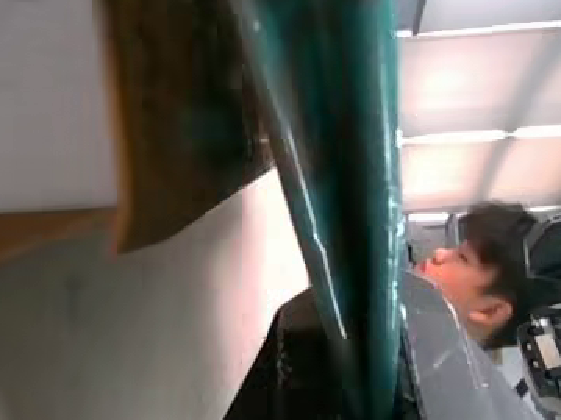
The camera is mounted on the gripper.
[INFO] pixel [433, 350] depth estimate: 2.7 in
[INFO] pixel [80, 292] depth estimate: 4.4 in
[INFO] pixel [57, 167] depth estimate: 3.1 in
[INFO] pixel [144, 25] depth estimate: 3.4 in
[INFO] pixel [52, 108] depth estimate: 3.1 in
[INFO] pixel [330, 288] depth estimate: 2.4 in
